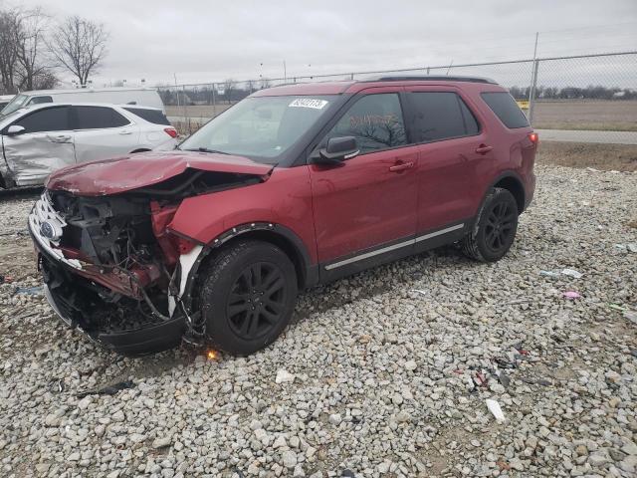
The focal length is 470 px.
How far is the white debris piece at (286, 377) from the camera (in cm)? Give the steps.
Opposite edges: (275, 378), (295, 378)
Real size: about 13.3 cm
Size in the image = 295 - 275 = 20 px
Depth = focal length * real size / size in the image = 470 * 13.3 / 20 = 312.6 cm
